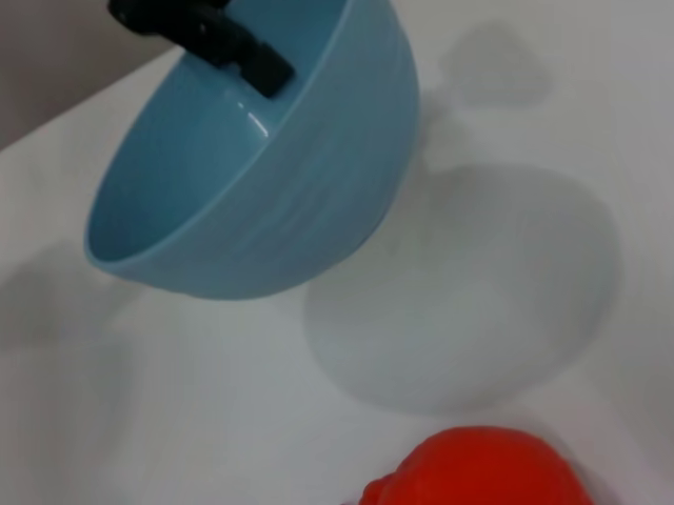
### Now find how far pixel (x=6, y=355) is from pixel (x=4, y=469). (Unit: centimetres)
8.8

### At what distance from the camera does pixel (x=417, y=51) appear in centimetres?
41.8

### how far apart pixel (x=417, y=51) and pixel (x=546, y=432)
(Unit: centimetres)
26.3

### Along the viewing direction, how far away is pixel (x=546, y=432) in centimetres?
25.6

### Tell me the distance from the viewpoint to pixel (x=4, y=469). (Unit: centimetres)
36.9

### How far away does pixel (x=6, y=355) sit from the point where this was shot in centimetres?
42.9

